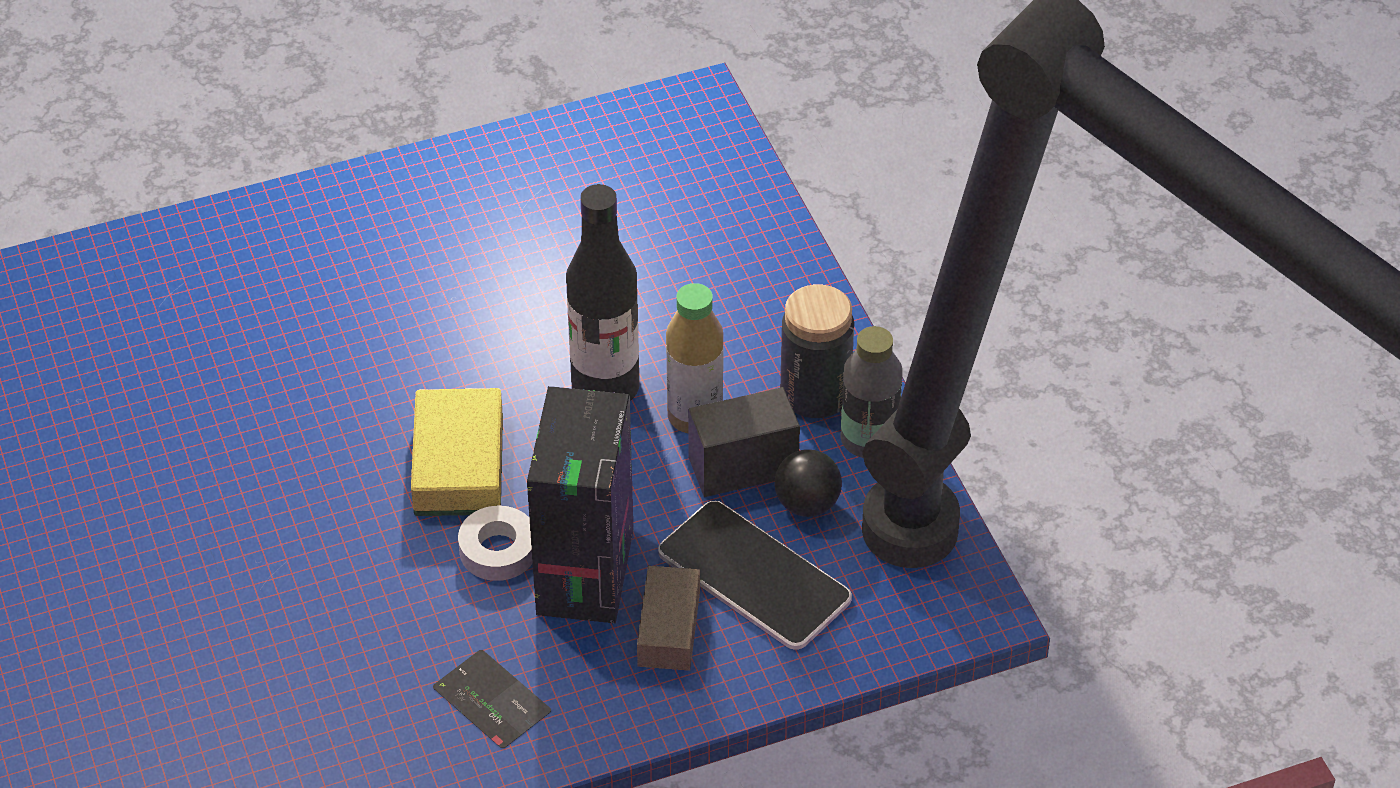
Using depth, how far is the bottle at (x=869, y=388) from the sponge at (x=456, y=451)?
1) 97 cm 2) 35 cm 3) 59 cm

2)

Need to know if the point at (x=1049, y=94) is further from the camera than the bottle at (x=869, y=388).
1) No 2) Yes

1)

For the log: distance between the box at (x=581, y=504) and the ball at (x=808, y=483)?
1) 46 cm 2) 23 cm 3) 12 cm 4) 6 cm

2)

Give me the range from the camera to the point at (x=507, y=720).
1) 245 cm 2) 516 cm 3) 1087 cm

1)

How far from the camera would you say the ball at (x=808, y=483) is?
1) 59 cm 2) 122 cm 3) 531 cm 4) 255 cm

4)

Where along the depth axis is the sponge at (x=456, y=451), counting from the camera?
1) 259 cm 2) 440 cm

1)

